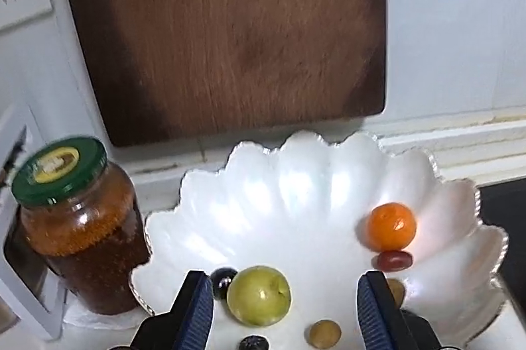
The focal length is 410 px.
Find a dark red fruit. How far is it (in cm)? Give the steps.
Position in the image: (393, 260)
Edge pixels: (372, 263), (413, 260)
Apparent span = √((413 - 372)² + (263 - 260)²) = 41 px
True span ≈ 3.5 cm
Distance = focal length · true span / apparent span = 410 · 3.5 / 41 = 35.0 cm
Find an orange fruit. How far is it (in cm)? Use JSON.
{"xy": [391, 225], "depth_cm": 33.9}
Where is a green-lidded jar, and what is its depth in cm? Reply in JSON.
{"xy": [80, 225], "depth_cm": 27.1}
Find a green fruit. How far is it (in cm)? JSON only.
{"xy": [258, 295], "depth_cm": 28.6}
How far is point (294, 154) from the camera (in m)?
0.409
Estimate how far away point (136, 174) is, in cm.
43.3
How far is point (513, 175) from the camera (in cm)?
42.7
